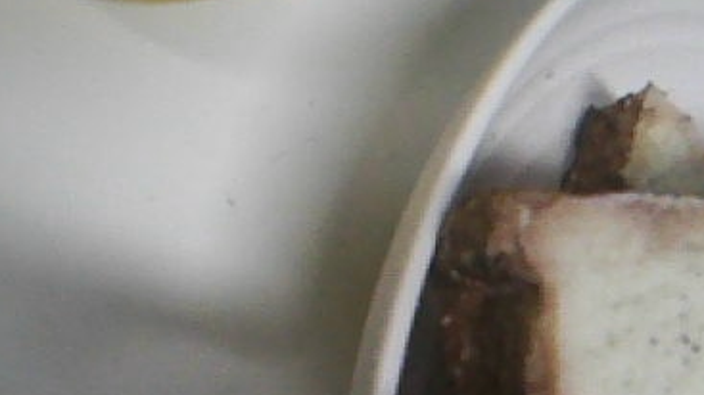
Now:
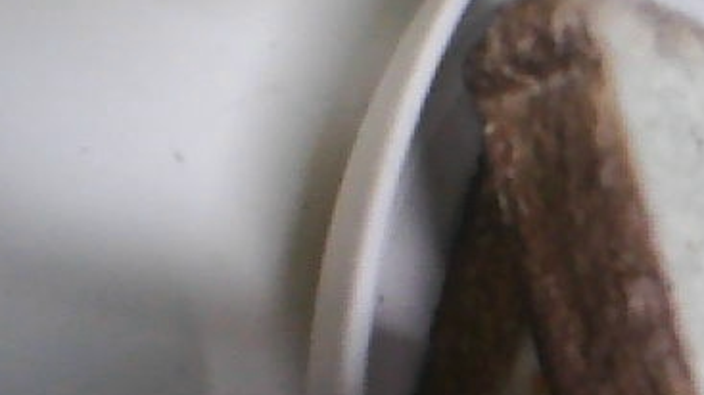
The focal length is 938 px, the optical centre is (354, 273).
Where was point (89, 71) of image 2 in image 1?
[158, 129]
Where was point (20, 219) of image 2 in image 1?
[101, 254]
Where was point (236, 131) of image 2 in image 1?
[282, 178]
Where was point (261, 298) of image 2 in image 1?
[303, 323]
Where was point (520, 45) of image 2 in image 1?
moved
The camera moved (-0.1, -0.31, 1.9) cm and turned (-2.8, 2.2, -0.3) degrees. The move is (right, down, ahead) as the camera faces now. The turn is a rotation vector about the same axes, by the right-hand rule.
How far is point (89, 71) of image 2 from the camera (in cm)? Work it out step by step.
In image 1: (158, 129)
Lens distortion: small
Corrected for the turn = (158, 129) rotated by (2.8, -2.2, 0.3) degrees = (119, 79)
Disparity in x = 119 - 89 = 30 px
Pixels from centre = 119 - 354 = -235 px
Depth = (focal length * move right - pixels from centre * move ahead) / disparity = (938 * (-0.1) - (-235) * 1.9) / 30 = (-93.8 - (-446.5)) / 30 = 352.7 / 30 = 11.8 cm
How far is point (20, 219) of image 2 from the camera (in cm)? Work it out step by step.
In image 1: (101, 254)
Lens distortion: small
Corrected for the turn = (101, 254) rotated by (2.8, -2.2, 0.3) degrees = (62, 206)
Disparity in x = 62 - 20 = 42 px
Pixels from centre = 62 - 354 = -292 px
Depth = (focal length * move right - pixels from centre * move ahead) / disparity = (938 * (-0.1) - (-292) * 1.9) / 42 = (-93.8 - (-554.8)) / 42 = 461 / 42 = 11.0 cm
